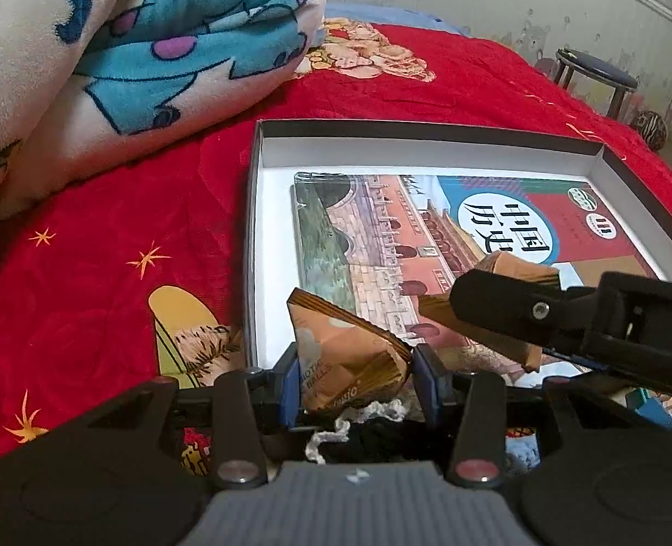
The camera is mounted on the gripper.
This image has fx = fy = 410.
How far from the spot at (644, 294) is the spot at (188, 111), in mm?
Approx. 317 millimeters.
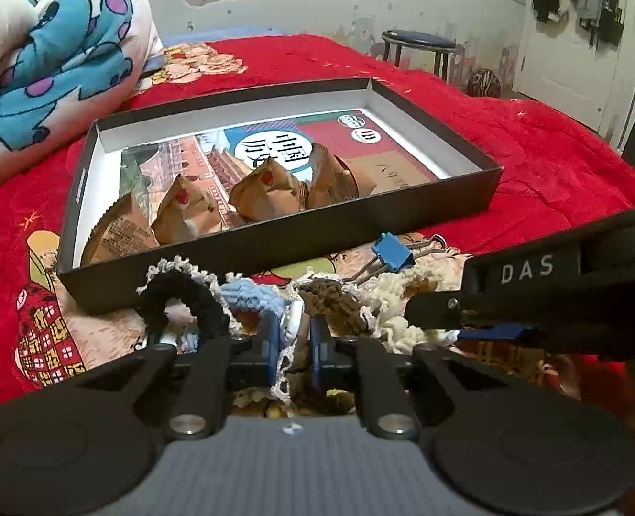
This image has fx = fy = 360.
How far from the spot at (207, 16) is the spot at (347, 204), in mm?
Approx. 1182 millimeters.
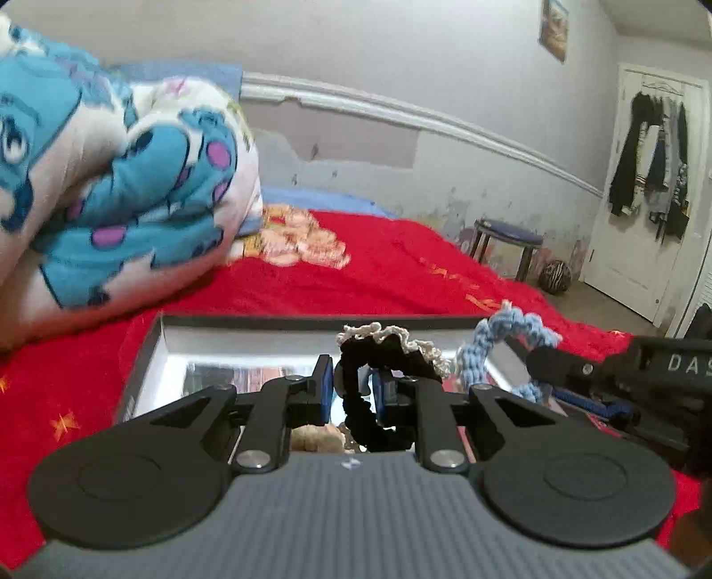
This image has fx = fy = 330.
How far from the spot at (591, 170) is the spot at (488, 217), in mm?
Approx. 1264 millimeters.
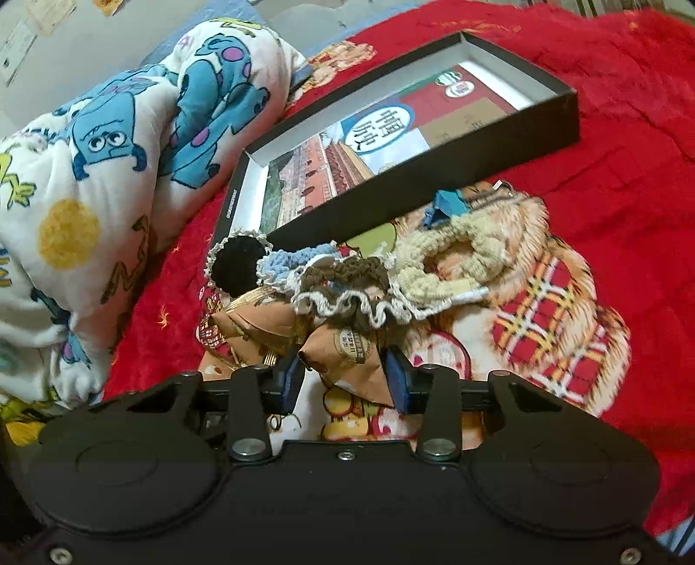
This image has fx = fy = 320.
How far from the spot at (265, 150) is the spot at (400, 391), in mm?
Approx. 378 millimeters.
